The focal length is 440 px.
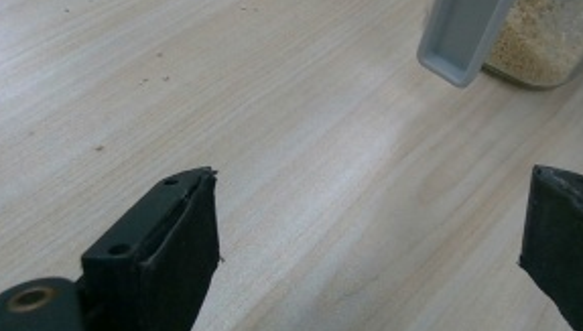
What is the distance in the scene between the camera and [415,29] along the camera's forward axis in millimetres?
195

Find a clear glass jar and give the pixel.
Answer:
(571, 13)

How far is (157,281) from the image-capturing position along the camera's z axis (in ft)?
0.230

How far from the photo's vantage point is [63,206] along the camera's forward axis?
5.93 inches

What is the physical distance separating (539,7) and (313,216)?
10.8 cm

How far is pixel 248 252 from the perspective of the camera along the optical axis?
141 mm

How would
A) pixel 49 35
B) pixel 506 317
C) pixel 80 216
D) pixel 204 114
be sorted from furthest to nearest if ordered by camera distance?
pixel 49 35, pixel 204 114, pixel 80 216, pixel 506 317

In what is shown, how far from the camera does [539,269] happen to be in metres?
0.085

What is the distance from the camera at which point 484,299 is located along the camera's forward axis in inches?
5.18

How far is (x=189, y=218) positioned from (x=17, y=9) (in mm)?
171

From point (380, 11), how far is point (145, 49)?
105 millimetres

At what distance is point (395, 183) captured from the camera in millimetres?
153

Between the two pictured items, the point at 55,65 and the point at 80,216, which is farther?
the point at 55,65

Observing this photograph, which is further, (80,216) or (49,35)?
(49,35)

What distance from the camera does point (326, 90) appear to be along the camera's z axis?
17.6 centimetres

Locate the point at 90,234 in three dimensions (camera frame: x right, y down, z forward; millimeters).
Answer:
(-62, 22, 145)

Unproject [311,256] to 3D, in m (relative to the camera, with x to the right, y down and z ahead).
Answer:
(0.007, 0.029, 0.140)

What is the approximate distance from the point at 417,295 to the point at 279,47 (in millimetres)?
114
